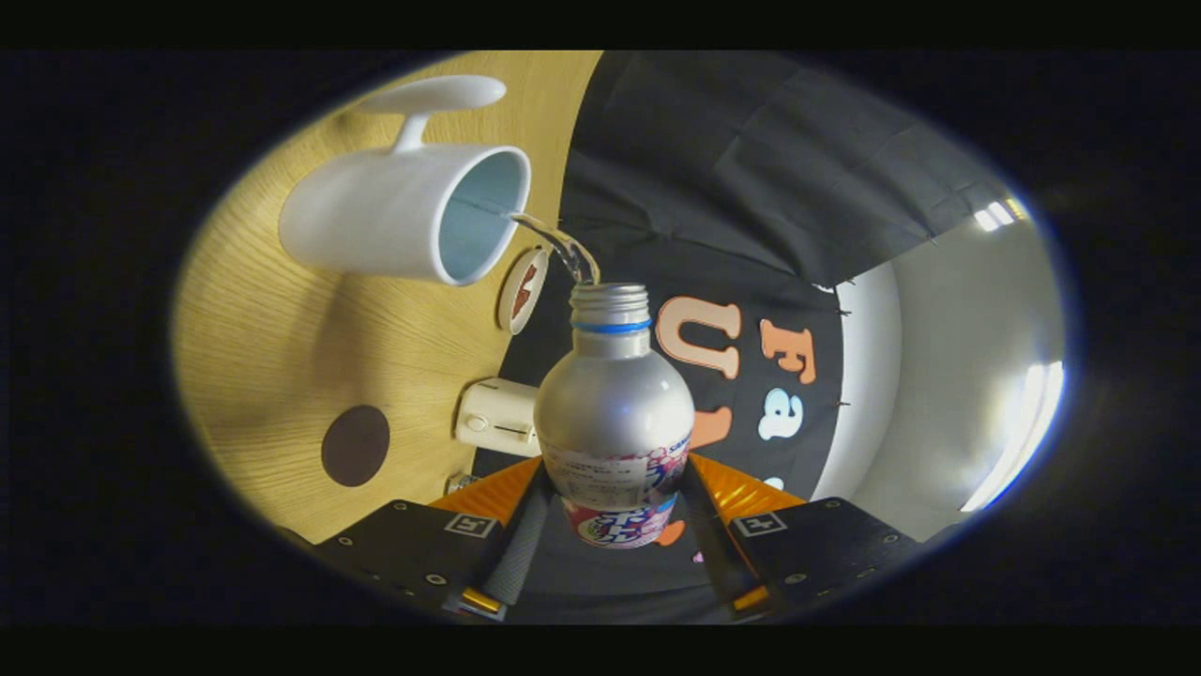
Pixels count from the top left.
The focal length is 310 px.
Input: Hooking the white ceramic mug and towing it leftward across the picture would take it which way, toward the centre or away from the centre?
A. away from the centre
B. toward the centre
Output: A. away from the centre
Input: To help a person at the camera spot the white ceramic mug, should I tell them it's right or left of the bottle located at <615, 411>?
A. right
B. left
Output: B. left
